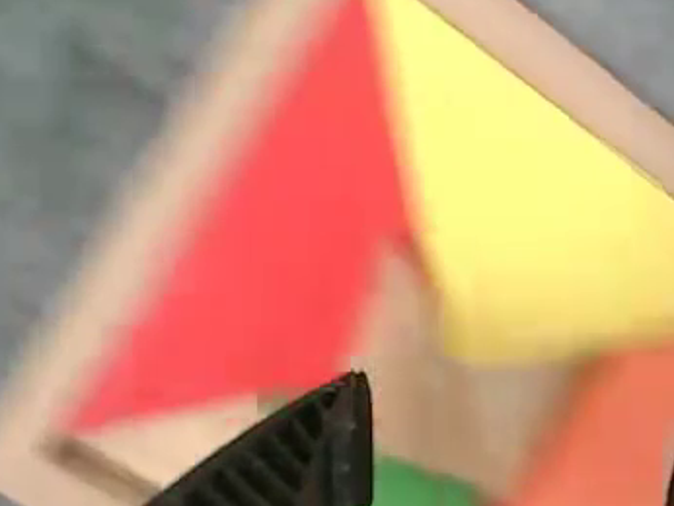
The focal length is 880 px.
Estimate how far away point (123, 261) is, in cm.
14.8
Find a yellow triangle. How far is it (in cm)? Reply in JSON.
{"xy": [558, 252], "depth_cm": 15.8}
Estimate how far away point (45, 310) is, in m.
0.156
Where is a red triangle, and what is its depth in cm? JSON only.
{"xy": [254, 310], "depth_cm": 15.2}
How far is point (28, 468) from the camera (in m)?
0.152
